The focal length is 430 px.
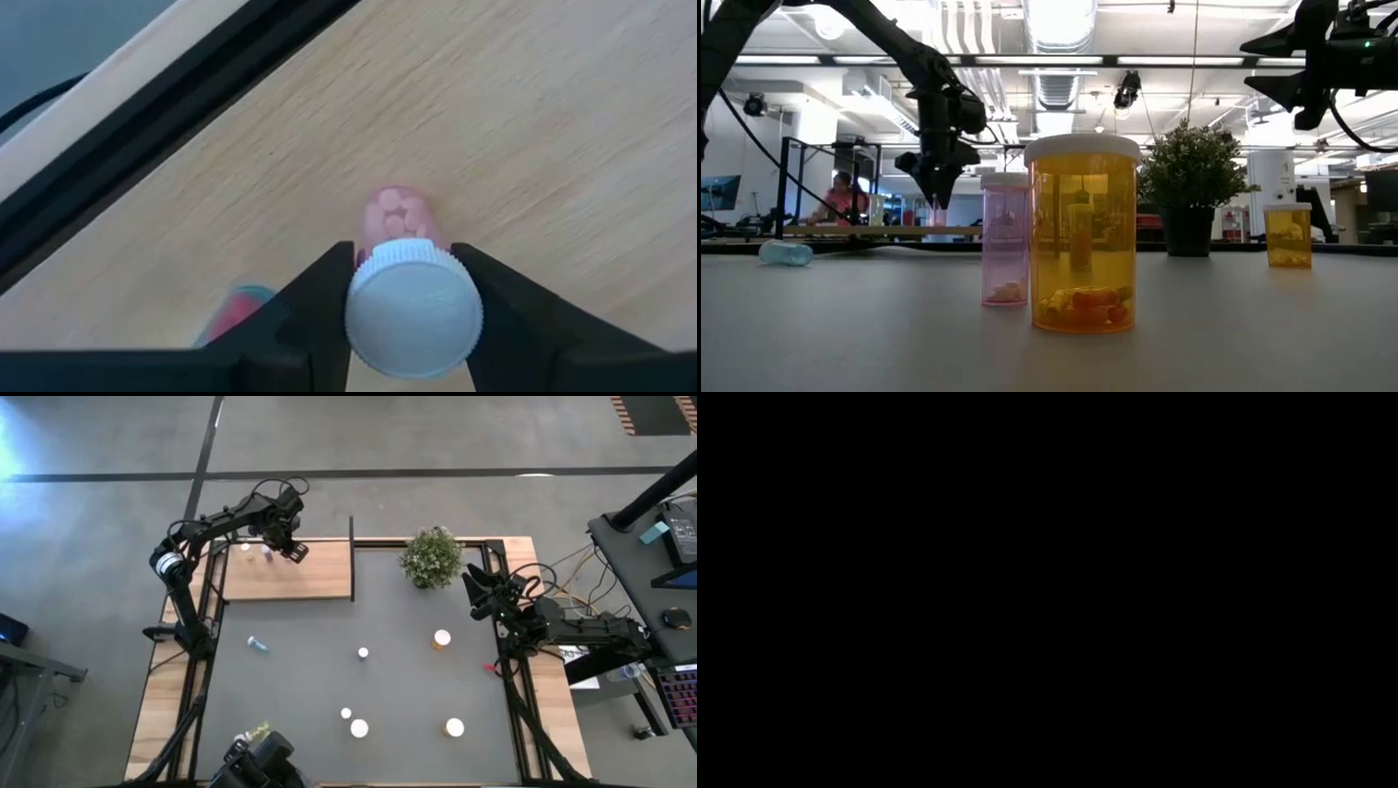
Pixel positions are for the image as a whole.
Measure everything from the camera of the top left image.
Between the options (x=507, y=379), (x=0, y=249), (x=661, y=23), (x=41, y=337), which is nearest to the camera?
(x=507, y=379)

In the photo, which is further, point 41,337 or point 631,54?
point 41,337

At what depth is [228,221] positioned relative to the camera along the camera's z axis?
15.0cm

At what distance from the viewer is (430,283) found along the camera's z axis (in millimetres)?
79

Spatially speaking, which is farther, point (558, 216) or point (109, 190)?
point (109, 190)

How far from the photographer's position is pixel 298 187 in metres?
0.146

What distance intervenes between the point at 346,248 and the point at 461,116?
63 mm

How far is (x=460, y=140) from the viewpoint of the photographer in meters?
0.139

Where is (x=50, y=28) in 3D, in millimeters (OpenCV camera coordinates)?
(-772, -434, 1127)

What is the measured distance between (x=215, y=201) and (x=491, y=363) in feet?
0.340

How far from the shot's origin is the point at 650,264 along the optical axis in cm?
14.3

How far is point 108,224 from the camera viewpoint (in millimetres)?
153

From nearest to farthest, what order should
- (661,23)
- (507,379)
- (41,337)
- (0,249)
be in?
(507,379) → (661,23) → (41,337) → (0,249)

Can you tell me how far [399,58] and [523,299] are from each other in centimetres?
8.8

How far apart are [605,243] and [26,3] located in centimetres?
143.1

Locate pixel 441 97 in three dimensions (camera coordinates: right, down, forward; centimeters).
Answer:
(3.0, -3.1, 13.6)

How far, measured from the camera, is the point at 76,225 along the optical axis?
185 millimetres

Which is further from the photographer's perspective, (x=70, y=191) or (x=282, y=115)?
(x=70, y=191)

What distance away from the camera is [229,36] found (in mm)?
164

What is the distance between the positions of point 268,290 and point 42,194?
109mm

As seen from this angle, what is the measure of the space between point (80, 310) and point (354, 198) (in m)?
0.109

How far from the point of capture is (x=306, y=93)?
0.139m

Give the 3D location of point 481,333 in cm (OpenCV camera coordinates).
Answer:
(2.6, 2.6, 8.2)
